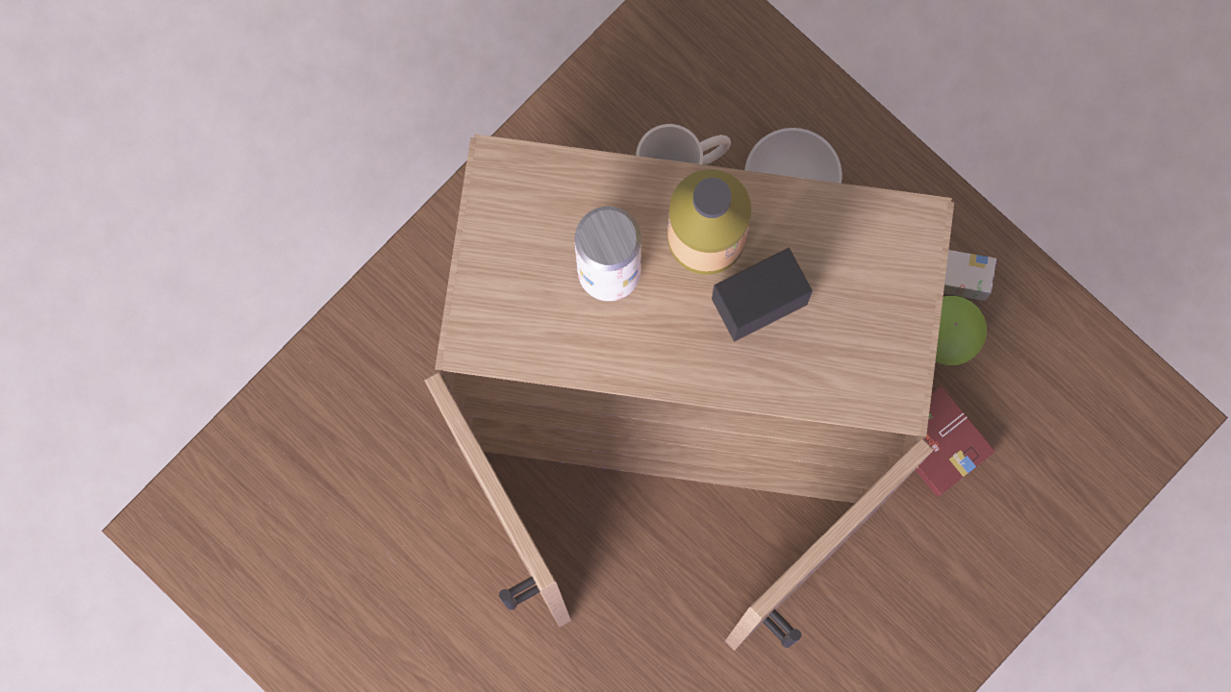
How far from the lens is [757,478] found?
2.617m

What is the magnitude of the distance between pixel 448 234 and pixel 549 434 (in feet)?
0.973

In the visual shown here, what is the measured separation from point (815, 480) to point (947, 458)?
18.8cm

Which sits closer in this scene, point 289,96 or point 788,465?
point 788,465

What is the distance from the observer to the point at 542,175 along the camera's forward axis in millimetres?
2121

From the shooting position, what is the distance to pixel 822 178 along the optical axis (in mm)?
2668

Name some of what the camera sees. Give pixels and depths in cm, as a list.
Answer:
- can [608, 253]: 197.2 cm

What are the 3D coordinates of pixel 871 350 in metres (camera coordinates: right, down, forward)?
(0.215, 0.004, 2.094)

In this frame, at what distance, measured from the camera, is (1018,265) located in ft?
8.723

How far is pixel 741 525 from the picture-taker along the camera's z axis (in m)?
2.614

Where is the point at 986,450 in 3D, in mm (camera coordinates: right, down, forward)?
(386, 109, 2598)

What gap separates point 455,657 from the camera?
8.505 feet

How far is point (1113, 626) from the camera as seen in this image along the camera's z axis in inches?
138.62

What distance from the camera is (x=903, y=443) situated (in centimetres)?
221.6

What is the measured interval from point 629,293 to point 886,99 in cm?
163.2

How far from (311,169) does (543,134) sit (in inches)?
40.22

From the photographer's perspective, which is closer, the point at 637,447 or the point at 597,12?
the point at 637,447

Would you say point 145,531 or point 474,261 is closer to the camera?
point 474,261
